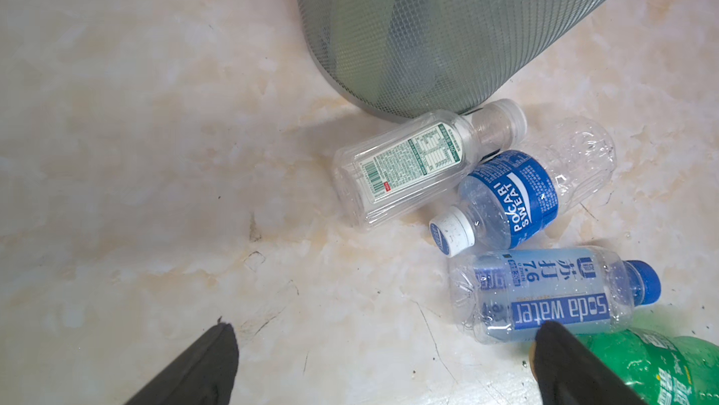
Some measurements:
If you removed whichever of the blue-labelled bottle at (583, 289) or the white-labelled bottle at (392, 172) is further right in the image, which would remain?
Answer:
the white-labelled bottle
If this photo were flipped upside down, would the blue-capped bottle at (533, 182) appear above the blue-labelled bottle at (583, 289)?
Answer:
no
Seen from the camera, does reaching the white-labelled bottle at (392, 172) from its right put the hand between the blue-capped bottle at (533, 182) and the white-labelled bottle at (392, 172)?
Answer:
yes
